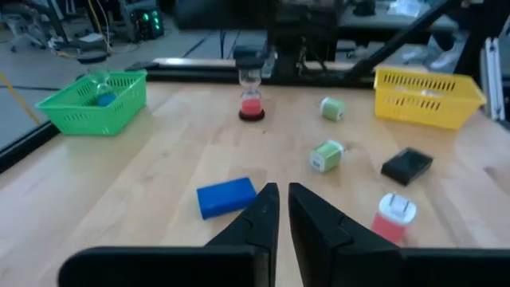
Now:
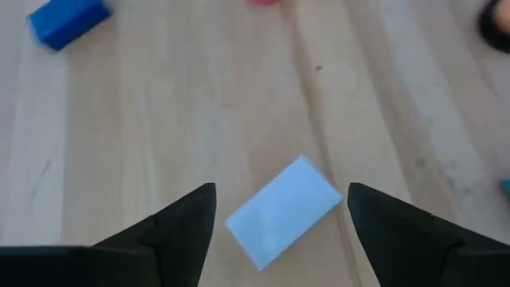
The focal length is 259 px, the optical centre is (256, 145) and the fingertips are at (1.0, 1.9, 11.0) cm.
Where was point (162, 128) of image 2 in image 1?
out of view
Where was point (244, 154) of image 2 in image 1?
out of view
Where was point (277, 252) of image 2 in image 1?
out of view
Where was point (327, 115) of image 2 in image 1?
out of view
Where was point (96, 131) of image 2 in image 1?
out of view
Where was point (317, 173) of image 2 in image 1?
out of view
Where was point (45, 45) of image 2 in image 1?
[199, 213]
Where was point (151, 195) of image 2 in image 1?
out of view
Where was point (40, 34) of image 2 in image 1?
[201, 206]
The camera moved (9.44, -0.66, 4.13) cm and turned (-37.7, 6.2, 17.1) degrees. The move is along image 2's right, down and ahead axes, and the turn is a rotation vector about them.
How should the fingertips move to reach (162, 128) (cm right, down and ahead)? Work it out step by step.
In image 1: out of view, so can't triangulate
Estimated depth ≈ 18.9 cm
Right of the camera = (x - centre x) * depth / focal length = (162 - 256) * 18.9 / 259 = -6.9 cm
Down from the camera = (y - centre y) * depth / focal length = (128 - 145) * 18.9 / 259 = -1.2 cm
From the fingertips = (right, down, depth) - fingertips = (-6.9, -1.2, 18.9) - (1.0, 1.9, 11.0) = (-7.9, -3.1, 7.9) cm
Between the fingers? no
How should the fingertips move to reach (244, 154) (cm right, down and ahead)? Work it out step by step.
In image 1: out of view, so can't triangulate
Estimated depth ≈ 17.5 cm
Right of the camera = (x - centre x) * depth / focal length = (244 - 256) * 17.5 / 259 = -0.8 cm
Down from the camera = (y - centre y) * depth / focal length = (154 - 145) * 17.5 / 259 = 0.6 cm
From the fingertips = (right, down, depth) - fingertips = (-0.8, 0.6, 17.5) - (1.0, 1.9, 11.0) = (-1.8, -1.3, 6.5) cm
Between the fingers? no
